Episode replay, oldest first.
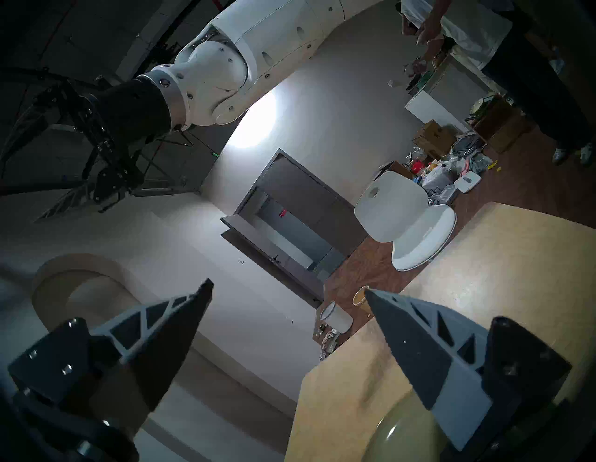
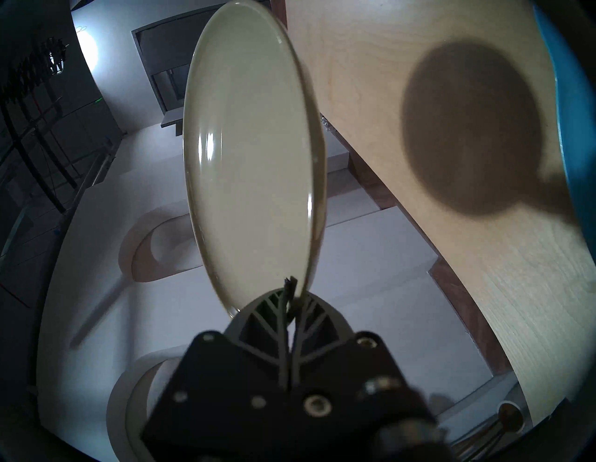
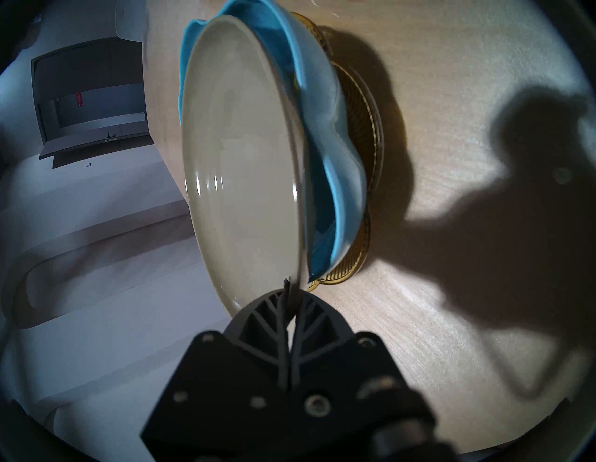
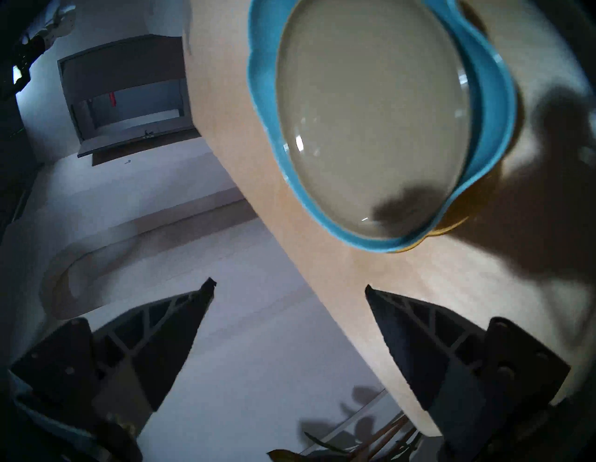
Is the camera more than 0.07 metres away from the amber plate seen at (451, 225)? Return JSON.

{"result": true}

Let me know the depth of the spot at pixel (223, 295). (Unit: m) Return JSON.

{"result_m": 1.44}

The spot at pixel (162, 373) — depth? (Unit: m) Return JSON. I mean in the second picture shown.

{"result_m": 1.26}

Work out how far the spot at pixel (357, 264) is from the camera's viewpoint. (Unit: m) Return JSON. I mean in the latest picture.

{"result_m": 0.30}

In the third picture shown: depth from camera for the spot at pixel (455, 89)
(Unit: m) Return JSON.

{"result_m": 0.09}

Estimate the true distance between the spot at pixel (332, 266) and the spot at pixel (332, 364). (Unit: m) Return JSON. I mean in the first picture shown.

{"result_m": 4.34}

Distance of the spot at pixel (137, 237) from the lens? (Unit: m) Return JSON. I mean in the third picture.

{"result_m": 1.93}

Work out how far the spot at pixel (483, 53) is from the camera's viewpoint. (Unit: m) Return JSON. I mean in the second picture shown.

{"result_m": 0.17}

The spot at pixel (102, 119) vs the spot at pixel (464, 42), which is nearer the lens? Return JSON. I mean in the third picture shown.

{"result": "spot at pixel (464, 42)"}

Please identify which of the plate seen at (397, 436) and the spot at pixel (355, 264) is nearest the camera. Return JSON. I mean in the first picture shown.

{"result": "plate seen at (397, 436)"}

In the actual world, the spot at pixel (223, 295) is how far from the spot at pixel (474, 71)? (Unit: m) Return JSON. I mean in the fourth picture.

{"result_m": 1.53}

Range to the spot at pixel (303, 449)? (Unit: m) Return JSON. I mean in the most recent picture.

{"result_m": 1.02}

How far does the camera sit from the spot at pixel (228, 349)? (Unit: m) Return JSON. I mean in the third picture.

{"result_m": 0.07}

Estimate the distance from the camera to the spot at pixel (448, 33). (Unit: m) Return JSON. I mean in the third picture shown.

{"result_m": 0.08}

